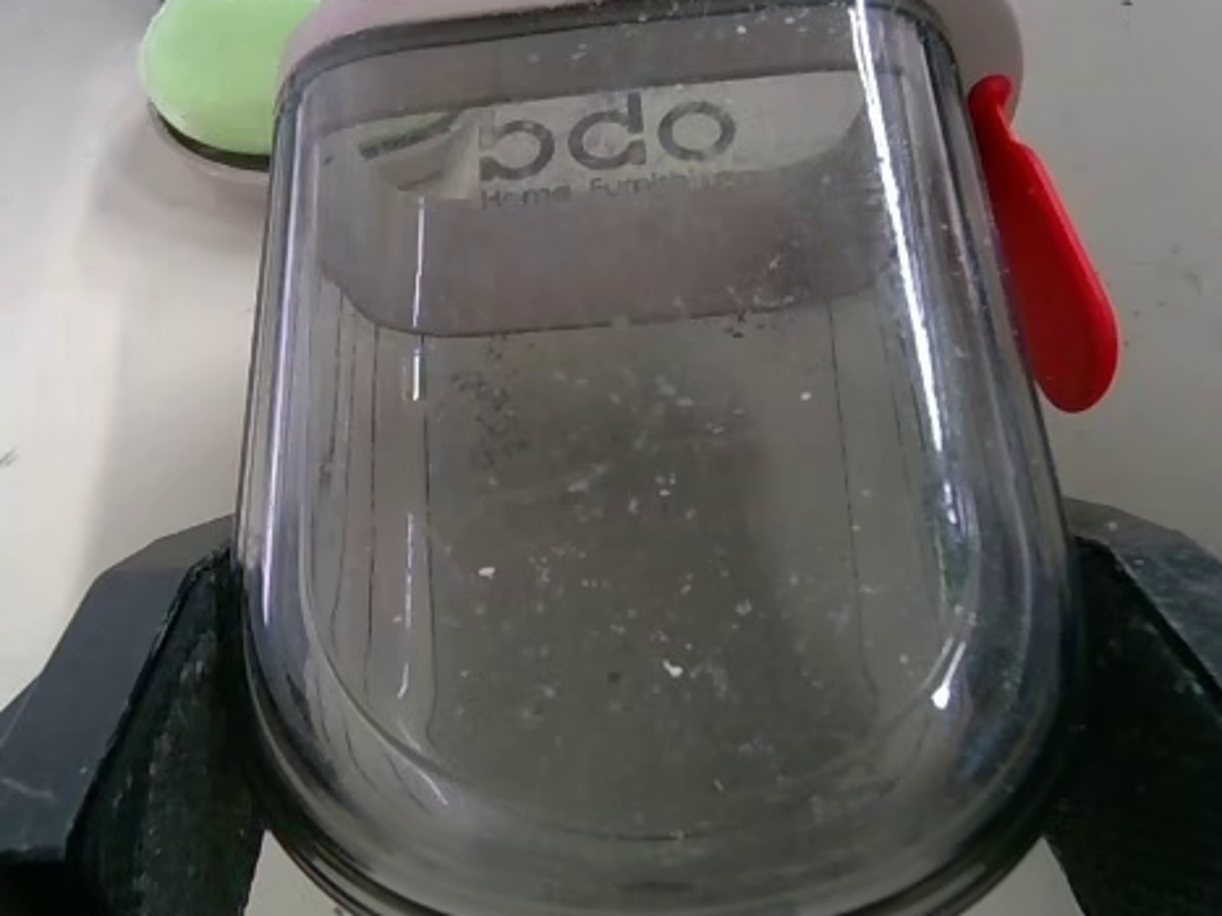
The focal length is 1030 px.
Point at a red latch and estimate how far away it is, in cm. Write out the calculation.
Pixel: (1061, 302)
Endpoints: (999, 76), (1090, 407)
Size in pixels = sqrt((1090 - 999)**2 + (407 - 76)**2) = 343 px
Physical size ~ 3.4 cm
Distance from the camera = focal length * physical size / size in pixels = 1030 * 3.4 / 343 = 10.2 cm
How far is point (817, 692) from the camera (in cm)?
7.1
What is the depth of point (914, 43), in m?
0.09
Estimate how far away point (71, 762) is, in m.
0.06
